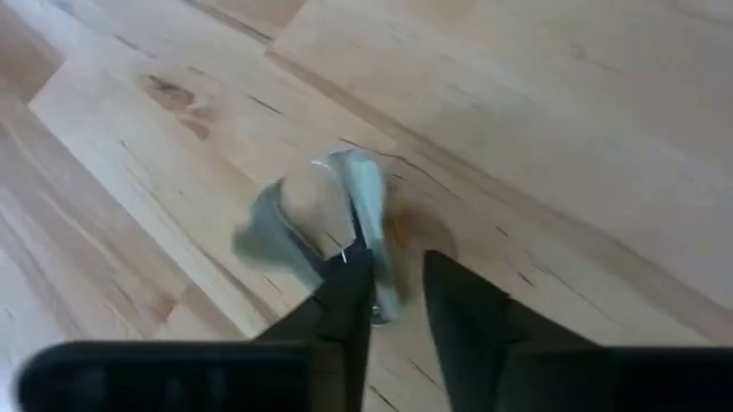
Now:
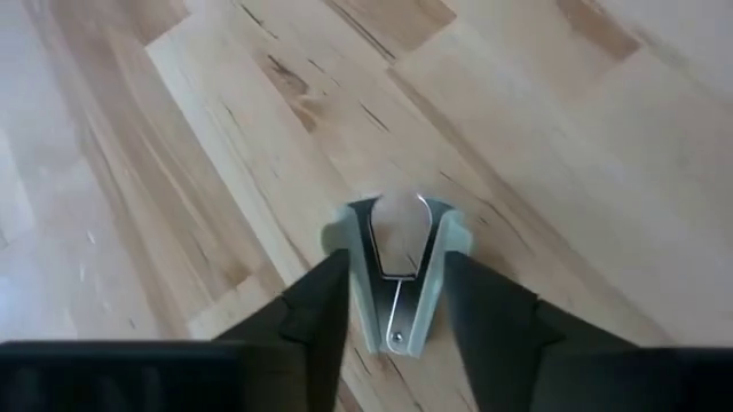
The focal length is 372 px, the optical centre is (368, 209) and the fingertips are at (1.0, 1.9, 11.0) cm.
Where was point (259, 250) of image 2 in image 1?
[180, 274]
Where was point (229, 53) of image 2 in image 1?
[111, 85]
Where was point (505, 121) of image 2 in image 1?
[393, 68]
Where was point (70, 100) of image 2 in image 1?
out of view
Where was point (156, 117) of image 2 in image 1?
[53, 170]
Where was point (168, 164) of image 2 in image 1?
[75, 214]
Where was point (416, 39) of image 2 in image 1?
[287, 14]
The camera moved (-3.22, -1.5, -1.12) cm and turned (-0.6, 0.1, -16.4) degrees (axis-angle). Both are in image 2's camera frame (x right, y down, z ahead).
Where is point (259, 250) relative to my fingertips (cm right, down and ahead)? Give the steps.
Match in image 1: (180, 274)
Lens distortion: small
With the camera's turn undone = (180, 274) rotated by (0.6, -0.1, 16.4) degrees = (169, 214)
Shift in x = 169 - 259 = -90 px
Pixels from centre = 169 - 368 = -199 px
Depth = (focal length * move right - pixels from centre * move ahead) / shift = (372 * (-3.22) - (-199) * (-1.12)) / (-90) = (-1197.84 - 222.88) / (-90) = -1420.72 / (-90) = 15.8 cm
Right of the camera = (x - centre x) * depth / focal length = (259 - 368) * 15.8 / 372 = -4.6 cm
Down from the camera = (y - centre y) * depth / focal length = (250 - 209) * 15.8 / 372 = 1.7 cm
Offset = (right, down, depth) - fingertips = (-4.6, 1.7, 15.8) - (1.0, 1.9, 11.0) = (-5.6, -0.2, 4.8) cm
Between the fingers? no
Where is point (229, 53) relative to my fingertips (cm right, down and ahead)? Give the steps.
Match in image 1: (111, 85)
Lens distortion: small
With the camera's turn undone = (111, 85) rotated by (0.6, -0.1, 16.4) degrees = (155, 12)
Shift in x = 155 - 229 = -74 px
Pixels from centre = 155 - 368 = -213 px
Depth = (focal length * move right - pixels from centre * move ahead) / shift = (372 * (-3.22) - (-213) * (-1.12)) / (-74) = (-1197.84 - 238.56) / (-74) = -1436.4 / (-74) = 19.4 cm
Right of the camera ~ -7.4 cm
Down from the camera ~ -8.3 cm
Offset = (right, down, depth) - fingertips = (-7.4, -8.3, 19.4) - (1.0, 1.9, 11.0) = (-8.4, -10.2, 8.4) cm
Between the fingers? no
